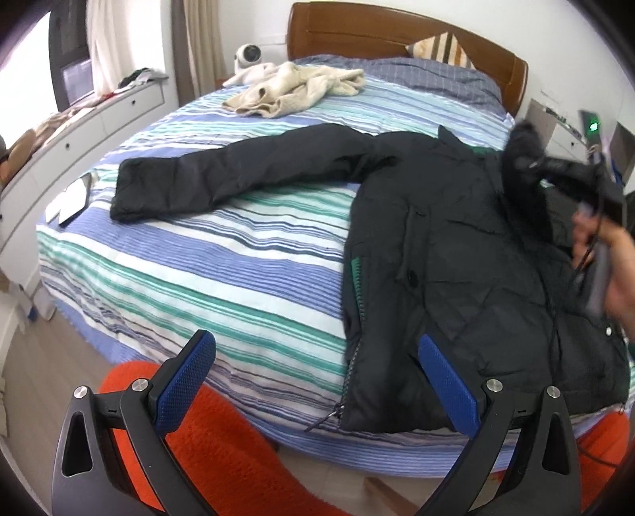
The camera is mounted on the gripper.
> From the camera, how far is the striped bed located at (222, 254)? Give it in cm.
23.9
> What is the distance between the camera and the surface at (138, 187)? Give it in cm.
25.4
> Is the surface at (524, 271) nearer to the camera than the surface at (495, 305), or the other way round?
surface at (495, 305)
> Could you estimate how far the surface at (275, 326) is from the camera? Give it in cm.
19.2
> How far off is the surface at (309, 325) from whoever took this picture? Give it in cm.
19.1
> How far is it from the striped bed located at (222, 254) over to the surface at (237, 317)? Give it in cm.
7.6
